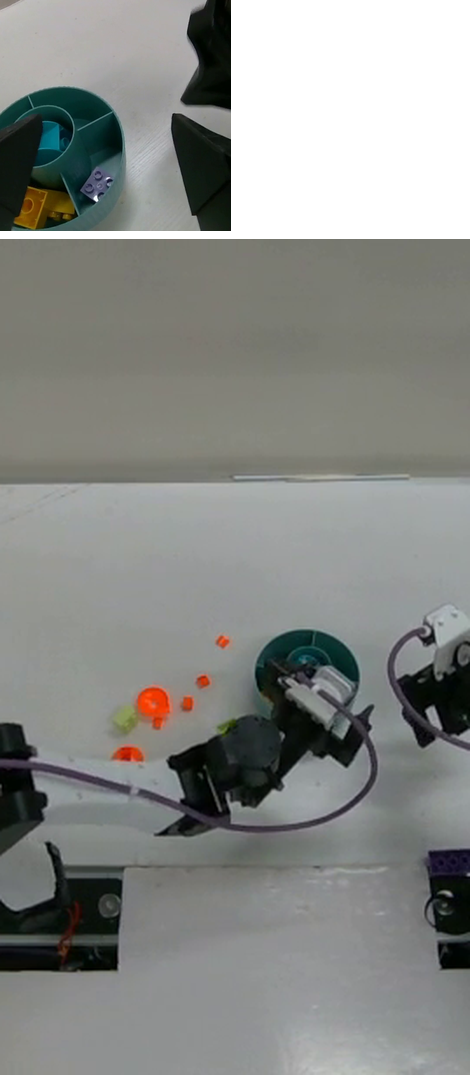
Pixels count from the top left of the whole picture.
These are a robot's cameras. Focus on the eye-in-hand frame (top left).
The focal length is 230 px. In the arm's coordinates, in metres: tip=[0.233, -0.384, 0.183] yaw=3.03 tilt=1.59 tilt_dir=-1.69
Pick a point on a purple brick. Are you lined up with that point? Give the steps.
Purple brick: at (97, 184)
Spot straight below the gripper: (117, 175)
Offset right in the picture ~ -0.022 m
Offset up in the picture ~ 0.001 m
Picture right, in the arm's axes = (cos(yaw), sin(yaw)) = (cos(3.03), sin(3.03)) = (-0.994, 0.111)
Picture up, in the arm's axes = (-sin(yaw), cos(yaw)) = (-0.111, -0.994)
Move = offset right * picture right + offset up * picture up = -0.022 * (-0.994, 0.111) + 0.001 * (-0.111, -0.994) = (0.022, -0.003) m
New position = tip + move = (0.233, -0.384) + (0.022, -0.003) = (0.255, -0.387) m
Distance to move = sqrt(0.022**2 + (-0.003)**2) = 0.022 m
Lined up (within 0.02 m)? 0.022 >= 0.02, so no
